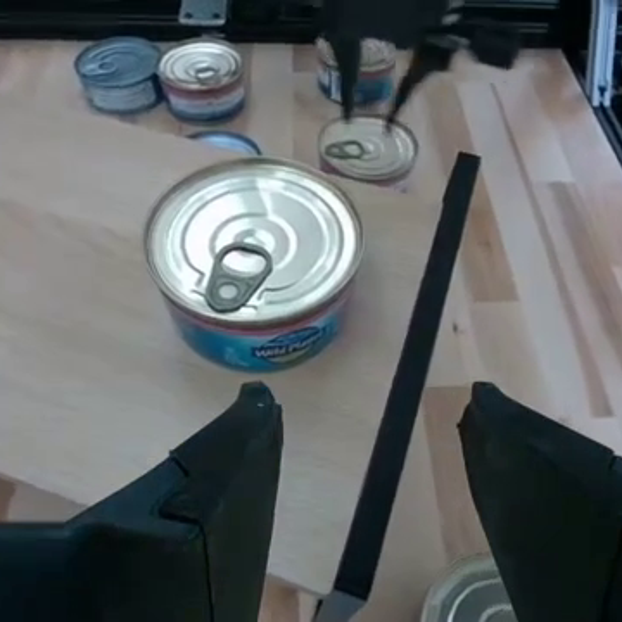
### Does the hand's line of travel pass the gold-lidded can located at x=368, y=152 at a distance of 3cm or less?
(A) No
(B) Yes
A

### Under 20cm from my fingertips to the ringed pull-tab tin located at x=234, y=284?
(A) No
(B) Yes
B

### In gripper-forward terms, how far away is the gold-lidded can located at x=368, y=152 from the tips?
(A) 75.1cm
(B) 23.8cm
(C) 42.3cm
C

